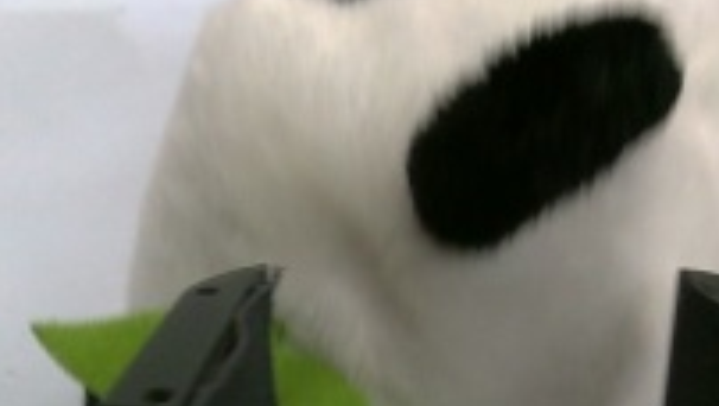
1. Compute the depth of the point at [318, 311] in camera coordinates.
108 mm or so.
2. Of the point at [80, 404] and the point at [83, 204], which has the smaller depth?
The point at [80, 404].
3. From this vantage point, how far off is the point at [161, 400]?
It's about 69 mm away.
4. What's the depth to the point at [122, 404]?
It's roughly 67 mm from the lens.
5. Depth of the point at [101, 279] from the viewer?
Looks like 228 mm.
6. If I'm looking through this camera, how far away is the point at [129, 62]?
I'd say 307 mm.
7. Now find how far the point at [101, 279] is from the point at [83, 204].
Close to 31 mm.
